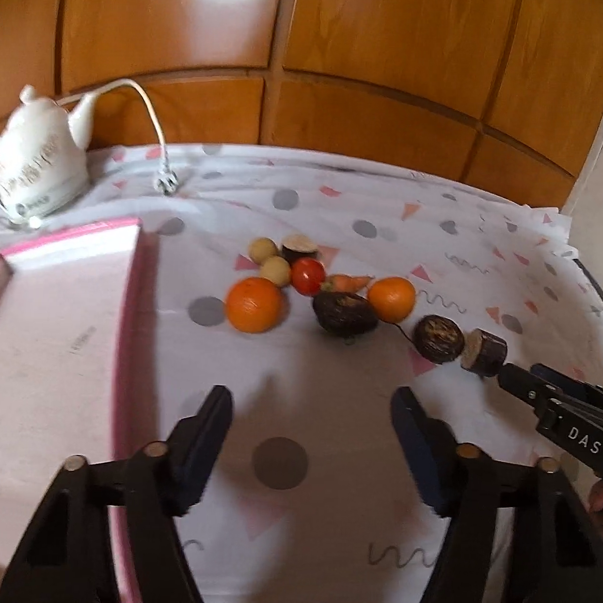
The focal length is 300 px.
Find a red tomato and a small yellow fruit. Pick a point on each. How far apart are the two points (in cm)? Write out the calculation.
Red tomato: pixel (309, 273), depth ≈ 23.4 cm
Small yellow fruit: pixel (277, 269), depth ≈ 23.2 cm
Difference in the image plane ≈ 2.5 cm
Depth difference = 23.4 - 23.2 = 0.2 cm
Straight-line distance = √(difference in the image plane² + depth difference²) = √(2.5² + 0.2²) = 2.5 cm
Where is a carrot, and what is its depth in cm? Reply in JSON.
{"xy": [336, 282], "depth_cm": 23.4}
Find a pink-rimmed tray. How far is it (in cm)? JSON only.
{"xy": [71, 317], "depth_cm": 17.8}
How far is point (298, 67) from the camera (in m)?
0.331
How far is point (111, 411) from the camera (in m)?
0.115
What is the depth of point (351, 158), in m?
0.440
